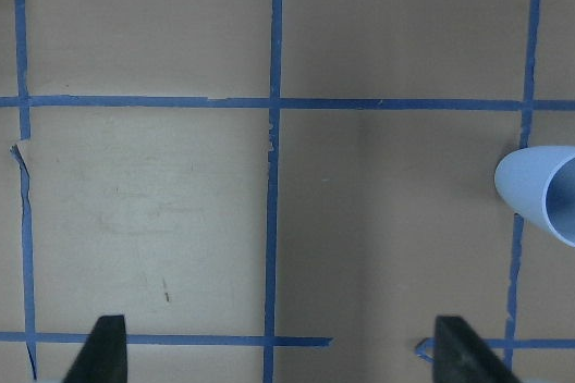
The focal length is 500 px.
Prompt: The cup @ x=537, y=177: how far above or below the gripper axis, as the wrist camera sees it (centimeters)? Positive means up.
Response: 0.6

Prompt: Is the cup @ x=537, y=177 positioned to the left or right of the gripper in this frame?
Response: right

